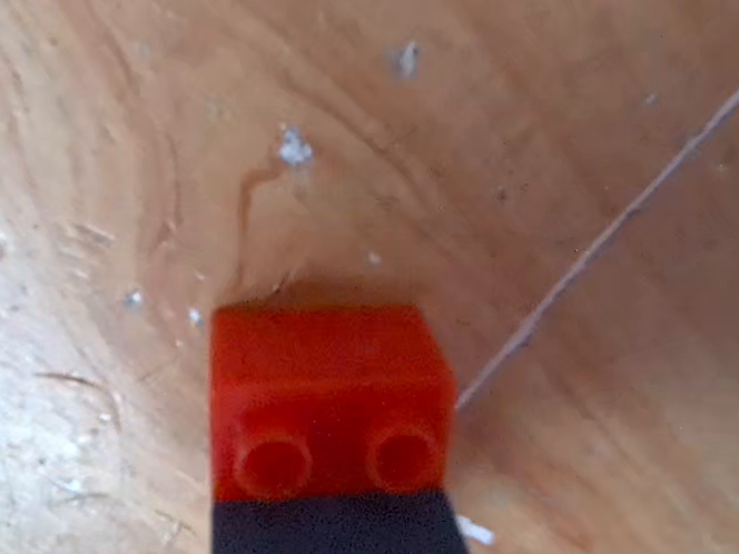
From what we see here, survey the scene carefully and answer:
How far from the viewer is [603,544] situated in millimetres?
139

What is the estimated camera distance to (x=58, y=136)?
0.305ft

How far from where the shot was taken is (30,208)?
9.6 cm

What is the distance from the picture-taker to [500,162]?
10.6 centimetres

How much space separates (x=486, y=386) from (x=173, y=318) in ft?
0.164

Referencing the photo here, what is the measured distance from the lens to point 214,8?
91mm

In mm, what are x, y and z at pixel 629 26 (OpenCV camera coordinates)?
(34, -31, 101)

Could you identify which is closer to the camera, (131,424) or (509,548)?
(131,424)

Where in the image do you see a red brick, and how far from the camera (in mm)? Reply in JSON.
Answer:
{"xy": [331, 399], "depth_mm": 89}

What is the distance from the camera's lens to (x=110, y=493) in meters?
0.116

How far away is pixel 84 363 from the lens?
10.6 centimetres

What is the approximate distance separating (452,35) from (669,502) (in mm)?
89

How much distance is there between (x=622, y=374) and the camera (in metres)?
0.124

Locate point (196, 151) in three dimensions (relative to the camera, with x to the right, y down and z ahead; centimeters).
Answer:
(-2.3, -1.5, 9.7)

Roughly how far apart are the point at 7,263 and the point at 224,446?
3.8 cm

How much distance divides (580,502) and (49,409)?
0.090 metres

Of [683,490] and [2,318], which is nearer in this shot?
[2,318]

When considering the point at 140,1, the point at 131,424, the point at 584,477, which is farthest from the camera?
the point at 584,477
